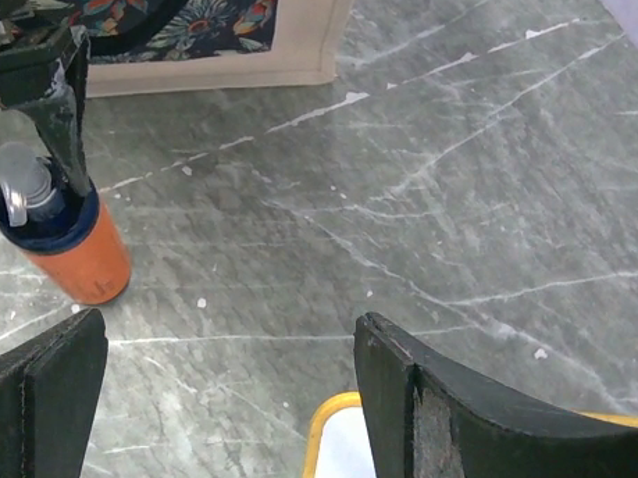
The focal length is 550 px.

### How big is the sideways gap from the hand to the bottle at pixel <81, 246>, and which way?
left: 91 mm

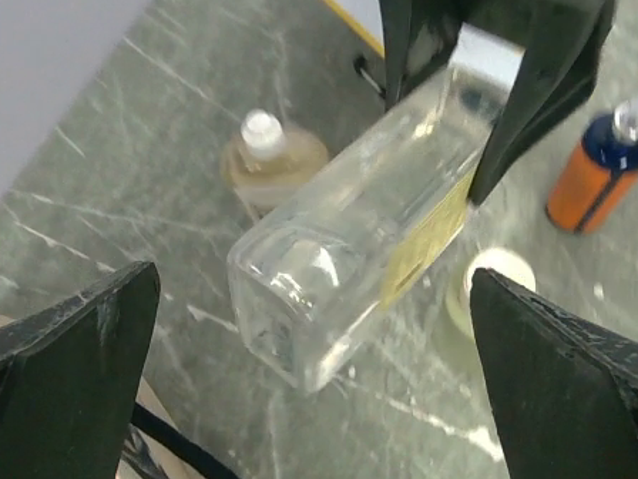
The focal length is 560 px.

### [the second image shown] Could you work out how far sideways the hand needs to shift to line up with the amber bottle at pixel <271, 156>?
left: 41 mm

